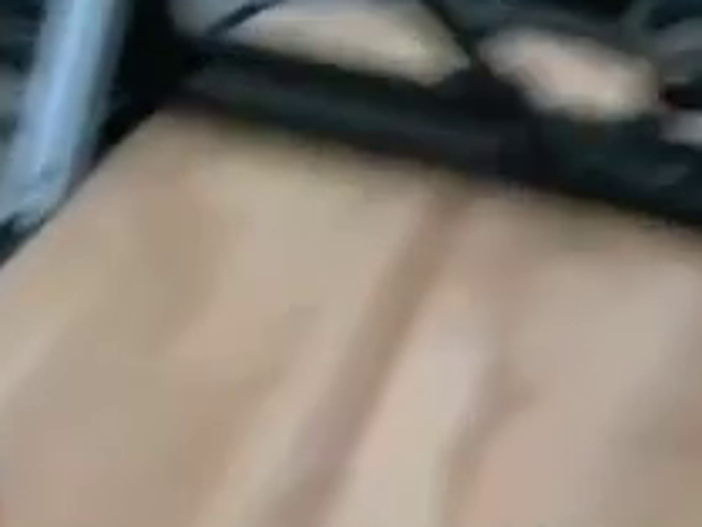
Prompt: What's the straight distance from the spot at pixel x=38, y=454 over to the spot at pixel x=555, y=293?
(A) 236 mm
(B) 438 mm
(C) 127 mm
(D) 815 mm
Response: A

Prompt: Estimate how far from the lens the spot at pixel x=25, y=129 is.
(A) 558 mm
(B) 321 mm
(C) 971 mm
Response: A

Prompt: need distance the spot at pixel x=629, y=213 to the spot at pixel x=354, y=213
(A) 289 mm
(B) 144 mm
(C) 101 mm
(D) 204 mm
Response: B

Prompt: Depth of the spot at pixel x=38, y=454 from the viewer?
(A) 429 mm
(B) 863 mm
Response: A

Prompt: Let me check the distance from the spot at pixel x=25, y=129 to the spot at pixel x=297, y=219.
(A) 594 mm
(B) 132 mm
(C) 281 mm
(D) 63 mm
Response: B

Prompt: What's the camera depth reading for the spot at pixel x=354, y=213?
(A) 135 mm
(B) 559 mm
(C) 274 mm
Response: B

